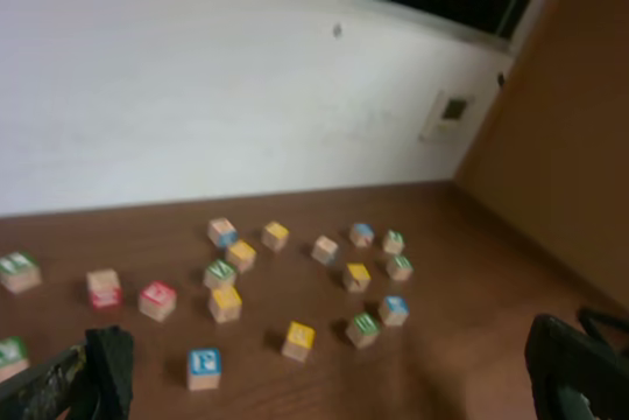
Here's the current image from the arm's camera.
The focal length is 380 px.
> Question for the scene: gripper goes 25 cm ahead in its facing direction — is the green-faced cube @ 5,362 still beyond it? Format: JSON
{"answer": false}
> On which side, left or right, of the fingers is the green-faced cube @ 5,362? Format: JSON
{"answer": "left"}
